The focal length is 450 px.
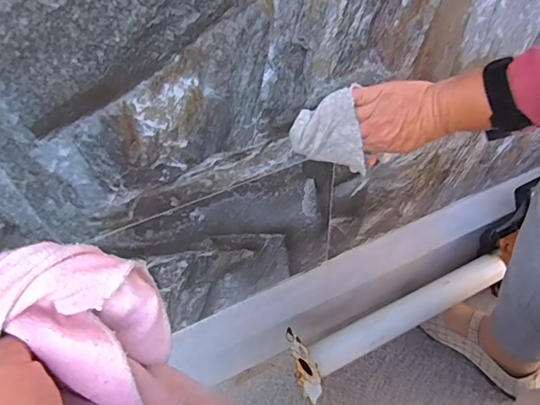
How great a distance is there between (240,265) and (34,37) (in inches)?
15.58

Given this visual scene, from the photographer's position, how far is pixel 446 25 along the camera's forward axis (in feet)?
1.46

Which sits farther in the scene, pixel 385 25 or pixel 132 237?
pixel 132 237

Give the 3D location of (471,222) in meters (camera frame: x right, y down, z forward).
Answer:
(0.358, 0.036, 0.778)

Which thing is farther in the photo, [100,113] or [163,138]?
[163,138]

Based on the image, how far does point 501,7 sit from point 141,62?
1.248 ft

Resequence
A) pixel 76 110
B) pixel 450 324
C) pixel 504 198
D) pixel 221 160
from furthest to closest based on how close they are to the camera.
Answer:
pixel 504 198
pixel 450 324
pixel 221 160
pixel 76 110

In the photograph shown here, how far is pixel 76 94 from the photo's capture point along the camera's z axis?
33.9cm

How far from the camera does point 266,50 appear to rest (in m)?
0.38

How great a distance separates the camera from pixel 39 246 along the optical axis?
24.1cm

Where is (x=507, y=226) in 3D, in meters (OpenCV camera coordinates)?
(0.408, 0.040, 0.746)

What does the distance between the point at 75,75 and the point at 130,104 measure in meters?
0.05

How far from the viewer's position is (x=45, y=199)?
1.314 ft

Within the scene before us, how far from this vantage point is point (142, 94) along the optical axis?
14.23 inches

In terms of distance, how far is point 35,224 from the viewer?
41.9cm

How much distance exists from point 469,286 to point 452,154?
225 mm

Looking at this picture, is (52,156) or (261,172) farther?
(261,172)

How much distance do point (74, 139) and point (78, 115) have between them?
24 mm

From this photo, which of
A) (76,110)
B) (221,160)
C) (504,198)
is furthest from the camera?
(504,198)

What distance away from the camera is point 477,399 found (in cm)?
72.2

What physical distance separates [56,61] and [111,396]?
218 mm

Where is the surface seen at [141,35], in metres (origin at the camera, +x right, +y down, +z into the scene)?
(-0.092, -0.120, 0.325)

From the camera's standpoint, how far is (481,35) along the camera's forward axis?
0.48 m
